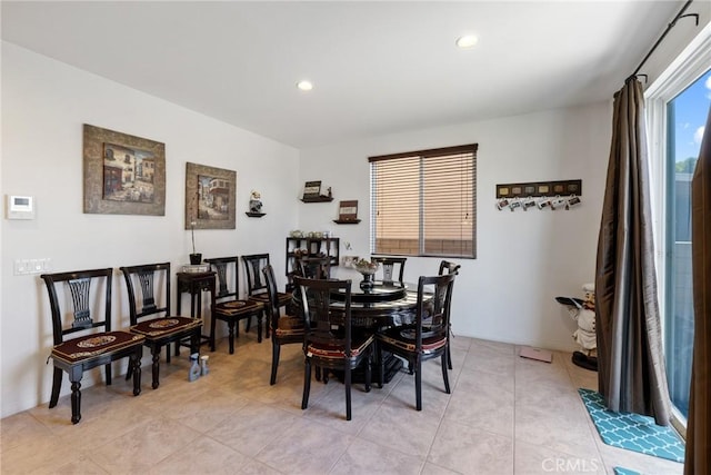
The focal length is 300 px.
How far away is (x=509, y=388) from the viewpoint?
267 centimetres

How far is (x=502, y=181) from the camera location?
374 cm

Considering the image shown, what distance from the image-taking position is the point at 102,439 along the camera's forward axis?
1995mm

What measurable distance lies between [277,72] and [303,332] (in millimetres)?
2275

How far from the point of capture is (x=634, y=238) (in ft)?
7.23

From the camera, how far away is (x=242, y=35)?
2150mm

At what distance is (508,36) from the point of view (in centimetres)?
215

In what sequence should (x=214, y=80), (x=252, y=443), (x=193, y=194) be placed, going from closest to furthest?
(x=252, y=443) < (x=214, y=80) < (x=193, y=194)

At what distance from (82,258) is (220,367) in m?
1.58

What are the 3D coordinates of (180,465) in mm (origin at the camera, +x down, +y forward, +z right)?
(1341, 1783, -1030)

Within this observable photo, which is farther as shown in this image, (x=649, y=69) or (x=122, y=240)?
(x=122, y=240)

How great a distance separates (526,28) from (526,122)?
1.76 meters

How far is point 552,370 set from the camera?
2.99m

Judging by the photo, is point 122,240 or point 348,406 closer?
point 348,406

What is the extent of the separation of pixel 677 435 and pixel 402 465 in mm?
1904

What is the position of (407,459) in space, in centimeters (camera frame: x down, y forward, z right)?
(135, 184, 31)

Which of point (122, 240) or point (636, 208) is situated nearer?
point (636, 208)

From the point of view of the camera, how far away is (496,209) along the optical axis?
3781 millimetres

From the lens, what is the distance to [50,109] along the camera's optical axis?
2471 mm

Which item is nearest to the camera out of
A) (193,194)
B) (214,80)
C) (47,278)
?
(47,278)

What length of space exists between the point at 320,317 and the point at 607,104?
372 centimetres

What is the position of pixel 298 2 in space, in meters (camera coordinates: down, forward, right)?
(-1.43, 1.84, -0.35)

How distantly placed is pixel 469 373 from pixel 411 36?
116 inches
